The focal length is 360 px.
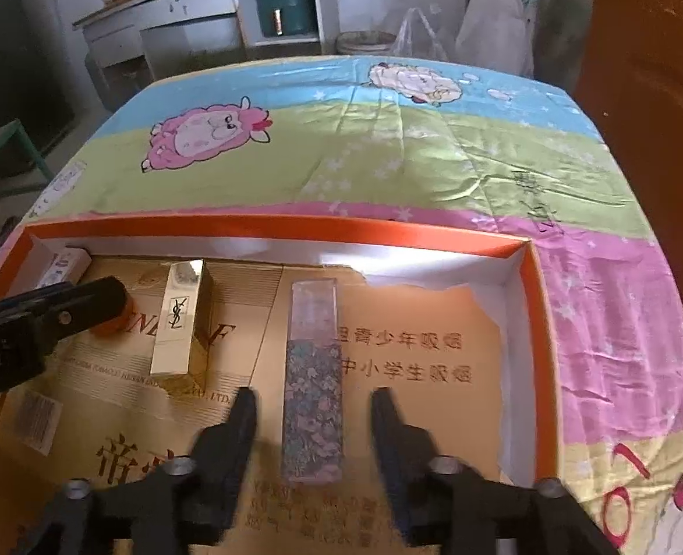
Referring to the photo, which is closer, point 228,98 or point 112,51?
point 228,98

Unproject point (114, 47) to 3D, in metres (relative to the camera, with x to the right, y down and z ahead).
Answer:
(-1.049, -1.141, 1.209)

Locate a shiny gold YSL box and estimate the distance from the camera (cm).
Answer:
[180,324], 13.7 cm

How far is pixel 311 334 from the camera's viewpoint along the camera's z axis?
131mm

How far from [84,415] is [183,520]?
0.359ft

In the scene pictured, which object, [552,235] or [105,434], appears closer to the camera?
[105,434]

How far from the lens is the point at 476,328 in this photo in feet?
0.48

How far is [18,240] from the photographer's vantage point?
6.61 inches

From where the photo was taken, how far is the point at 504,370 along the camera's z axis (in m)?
0.13

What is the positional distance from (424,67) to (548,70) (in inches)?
42.38

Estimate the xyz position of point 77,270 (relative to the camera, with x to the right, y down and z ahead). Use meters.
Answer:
(-0.160, -0.007, 0.176)

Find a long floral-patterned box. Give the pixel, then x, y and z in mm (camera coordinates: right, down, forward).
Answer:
(311,388), at (-10, 37, 117)

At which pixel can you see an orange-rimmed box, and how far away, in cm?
[265,228], 15.8 cm

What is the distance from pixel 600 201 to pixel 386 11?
170.9cm

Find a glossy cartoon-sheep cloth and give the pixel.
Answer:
(381,162)

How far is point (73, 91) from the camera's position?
1803 millimetres

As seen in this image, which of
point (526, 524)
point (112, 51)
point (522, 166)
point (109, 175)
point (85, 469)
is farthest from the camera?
point (112, 51)

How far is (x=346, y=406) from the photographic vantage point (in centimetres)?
13.0

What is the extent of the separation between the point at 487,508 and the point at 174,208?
9.02 inches

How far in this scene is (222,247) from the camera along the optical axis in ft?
0.56

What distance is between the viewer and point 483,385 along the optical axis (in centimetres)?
13.2
